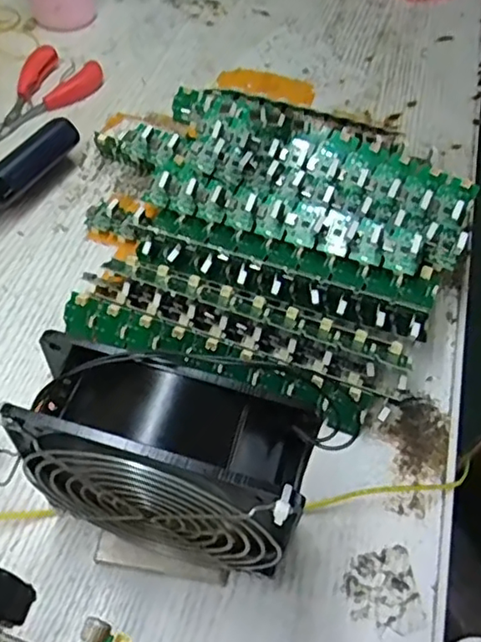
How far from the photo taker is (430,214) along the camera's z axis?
405 mm

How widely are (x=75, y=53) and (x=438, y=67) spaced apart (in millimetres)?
352

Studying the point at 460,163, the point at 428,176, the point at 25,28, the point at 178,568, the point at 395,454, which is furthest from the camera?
the point at 25,28

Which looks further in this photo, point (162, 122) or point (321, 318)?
point (162, 122)

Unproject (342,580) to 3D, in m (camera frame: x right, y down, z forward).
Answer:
(0.052, 0.131, 0.325)

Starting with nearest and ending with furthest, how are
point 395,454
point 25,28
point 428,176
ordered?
1. point 395,454
2. point 428,176
3. point 25,28

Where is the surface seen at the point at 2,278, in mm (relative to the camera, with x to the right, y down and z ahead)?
(-165, -30, 423)

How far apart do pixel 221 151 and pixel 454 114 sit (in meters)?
0.253

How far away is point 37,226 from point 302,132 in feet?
0.676

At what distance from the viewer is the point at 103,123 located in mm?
521

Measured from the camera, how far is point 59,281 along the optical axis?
1.388 ft

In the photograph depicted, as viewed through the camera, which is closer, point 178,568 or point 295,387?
point 178,568

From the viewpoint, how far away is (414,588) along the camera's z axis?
1.066 ft

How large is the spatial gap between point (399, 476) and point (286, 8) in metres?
0.506

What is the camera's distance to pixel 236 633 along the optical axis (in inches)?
12.21

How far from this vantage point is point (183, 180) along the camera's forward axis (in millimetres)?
429

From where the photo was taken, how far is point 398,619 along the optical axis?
0.316 m

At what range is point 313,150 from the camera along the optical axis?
0.425 meters

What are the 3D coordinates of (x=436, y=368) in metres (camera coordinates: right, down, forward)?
(0.125, 0.029, 0.397)

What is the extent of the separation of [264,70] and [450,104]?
6.97 inches

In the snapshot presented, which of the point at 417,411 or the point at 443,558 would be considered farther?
the point at 417,411

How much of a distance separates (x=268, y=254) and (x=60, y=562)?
0.707 feet

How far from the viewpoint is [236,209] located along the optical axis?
0.411 meters
